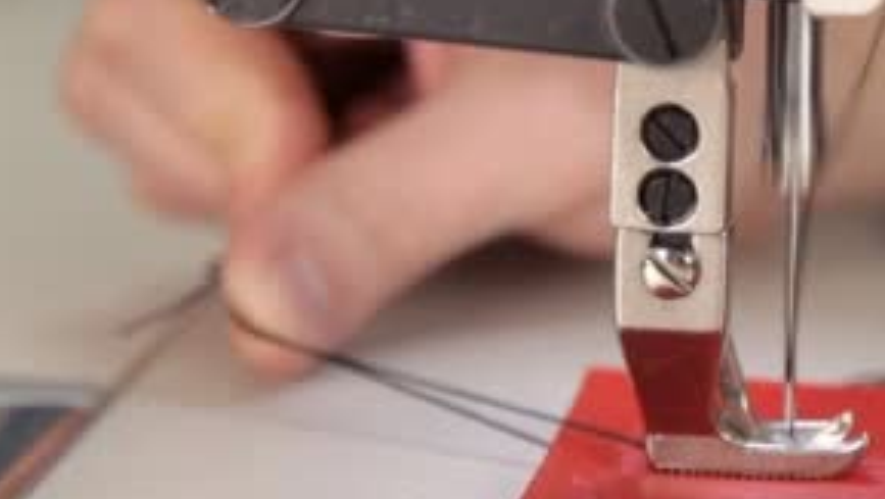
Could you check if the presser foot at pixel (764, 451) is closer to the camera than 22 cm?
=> no
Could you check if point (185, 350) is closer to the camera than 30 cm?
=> no
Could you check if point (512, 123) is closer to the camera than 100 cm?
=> yes
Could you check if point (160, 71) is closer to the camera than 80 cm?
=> yes
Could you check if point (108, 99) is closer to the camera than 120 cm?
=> yes
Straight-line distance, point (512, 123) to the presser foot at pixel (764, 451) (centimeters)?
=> 10.0 cm
